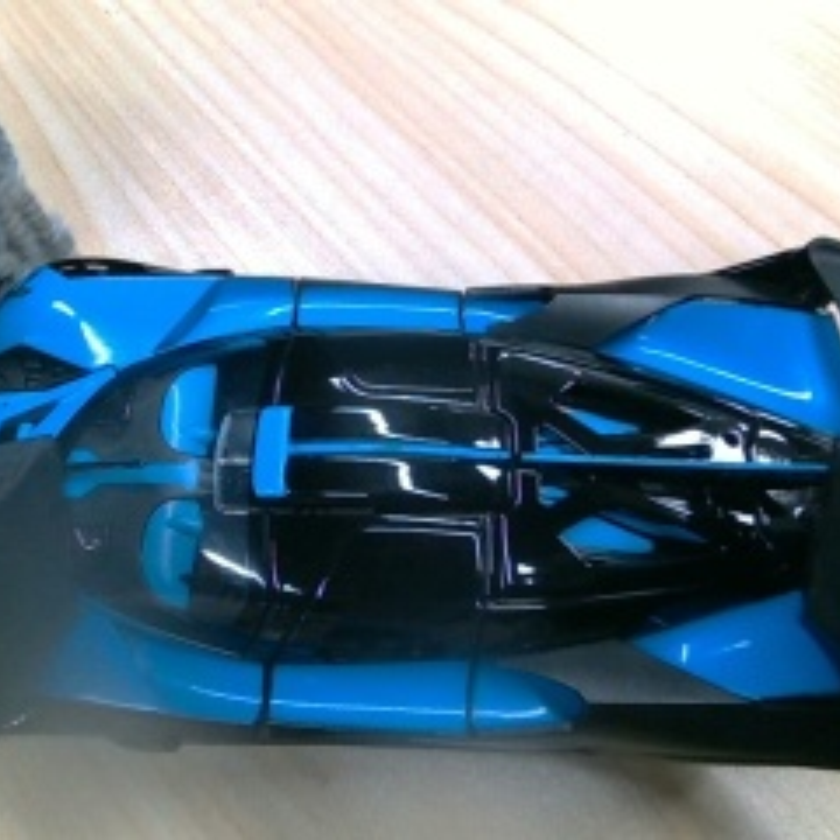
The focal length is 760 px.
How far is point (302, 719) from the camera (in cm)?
9.1
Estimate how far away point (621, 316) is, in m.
0.09
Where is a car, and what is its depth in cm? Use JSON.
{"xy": [446, 505], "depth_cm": 8.3}
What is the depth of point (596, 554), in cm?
9.1
